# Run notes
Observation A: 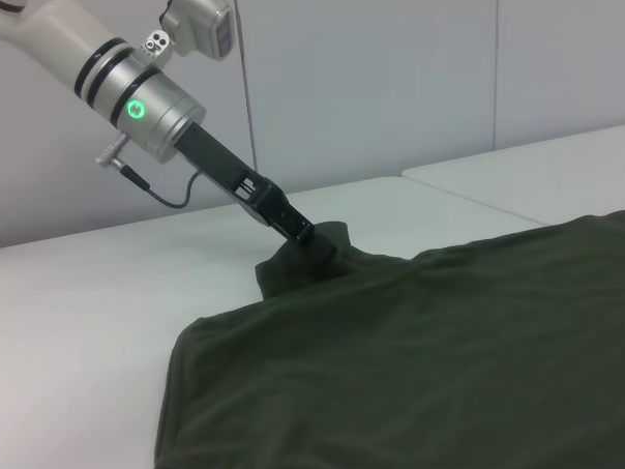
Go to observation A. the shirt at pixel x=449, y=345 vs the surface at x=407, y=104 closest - The shirt at pixel x=449, y=345
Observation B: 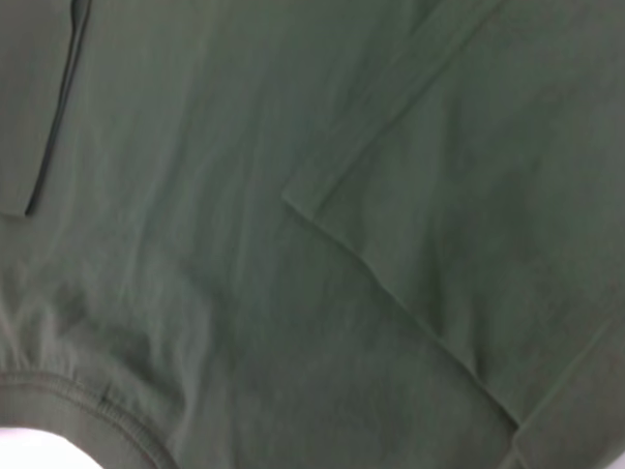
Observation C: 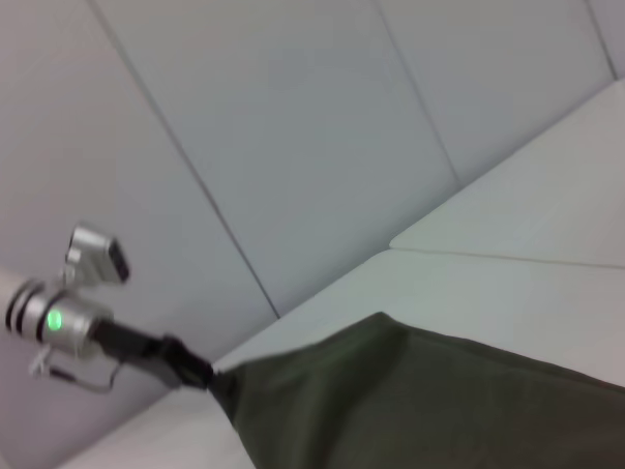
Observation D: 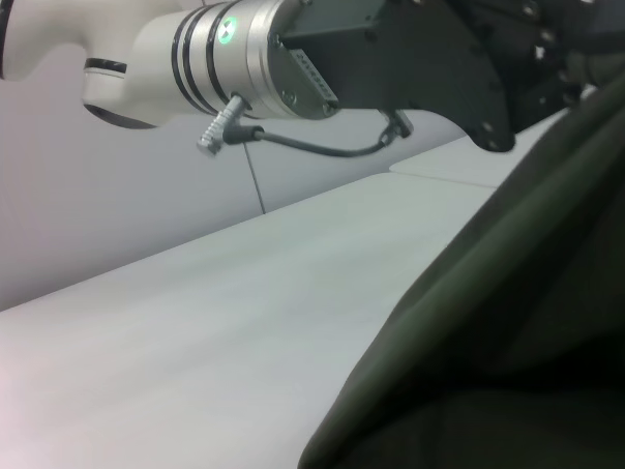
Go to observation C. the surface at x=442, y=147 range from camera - 1054 millimeters
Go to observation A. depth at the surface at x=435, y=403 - 358 millimeters
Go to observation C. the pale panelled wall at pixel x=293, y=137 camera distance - 945 millimeters
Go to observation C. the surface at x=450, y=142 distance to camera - 1061 millimeters
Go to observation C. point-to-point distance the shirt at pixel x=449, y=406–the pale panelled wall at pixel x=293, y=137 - 538 millimeters
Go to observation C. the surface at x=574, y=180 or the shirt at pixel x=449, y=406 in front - The shirt at pixel x=449, y=406
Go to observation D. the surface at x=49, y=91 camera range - 782 millimeters
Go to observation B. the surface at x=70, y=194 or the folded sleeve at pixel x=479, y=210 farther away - The surface at x=70, y=194
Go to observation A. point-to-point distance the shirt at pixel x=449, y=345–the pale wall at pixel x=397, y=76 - 555 millimeters
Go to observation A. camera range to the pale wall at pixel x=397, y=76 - 885 millimeters
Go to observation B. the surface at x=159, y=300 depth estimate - 294 millimeters
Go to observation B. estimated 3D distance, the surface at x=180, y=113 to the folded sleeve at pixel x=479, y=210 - 165 millimeters
